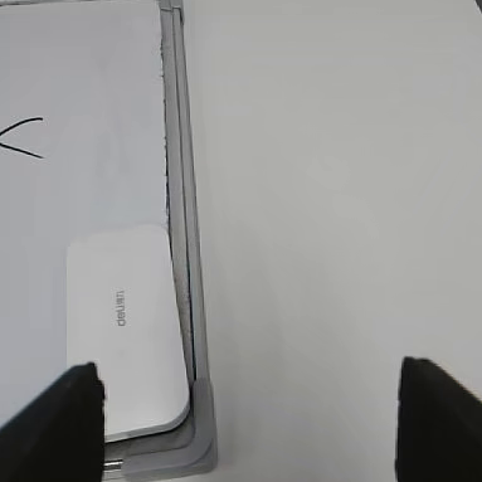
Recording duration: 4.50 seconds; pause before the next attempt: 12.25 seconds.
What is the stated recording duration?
4.50 seconds
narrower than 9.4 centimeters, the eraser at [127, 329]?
Yes.
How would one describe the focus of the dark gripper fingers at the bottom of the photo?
Blurred and out of focus
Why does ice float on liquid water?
Ice floats because it is less dense than liquid water.
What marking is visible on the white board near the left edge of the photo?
Black curved lines
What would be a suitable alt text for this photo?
A white rounded block rests on a grey-framed white board, with two dark gripper fingers visible below.
